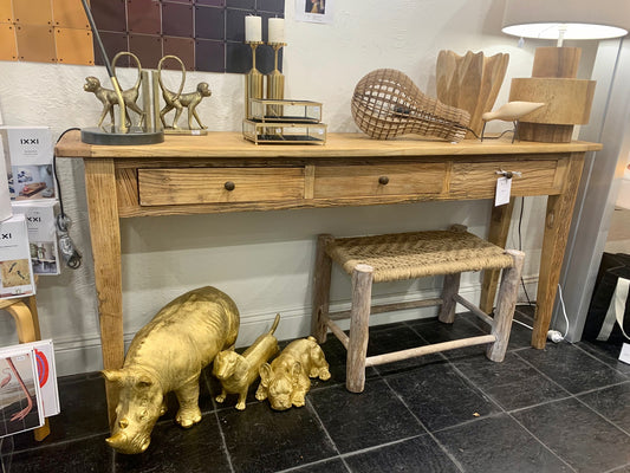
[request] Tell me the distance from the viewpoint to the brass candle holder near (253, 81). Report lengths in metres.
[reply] approx. 2.021 m
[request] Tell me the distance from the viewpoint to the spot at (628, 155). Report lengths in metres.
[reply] approx. 2.345 m
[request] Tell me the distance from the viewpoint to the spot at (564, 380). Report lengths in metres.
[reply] approx. 2.280 m
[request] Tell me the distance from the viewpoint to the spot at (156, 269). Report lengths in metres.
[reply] approx. 2.174 m
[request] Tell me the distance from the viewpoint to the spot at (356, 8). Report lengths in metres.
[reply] approx. 2.192 m
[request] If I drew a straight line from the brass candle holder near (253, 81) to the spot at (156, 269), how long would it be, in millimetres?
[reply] approx. 674 mm
